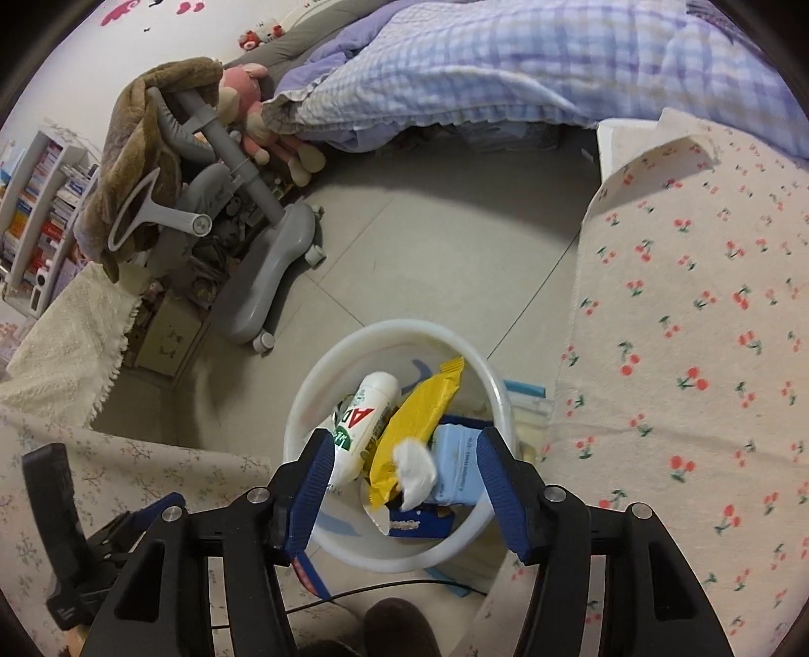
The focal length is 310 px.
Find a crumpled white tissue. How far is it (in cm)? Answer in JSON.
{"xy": [417, 468], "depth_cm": 17.7}
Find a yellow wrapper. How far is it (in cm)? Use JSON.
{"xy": [420, 415], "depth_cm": 20.8}
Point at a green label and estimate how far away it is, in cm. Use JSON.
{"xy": [343, 439], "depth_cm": 24.3}
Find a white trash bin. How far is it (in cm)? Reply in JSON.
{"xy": [304, 405], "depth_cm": 25.6}
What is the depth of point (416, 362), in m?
0.287
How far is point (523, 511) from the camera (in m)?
0.069
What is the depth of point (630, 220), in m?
0.162
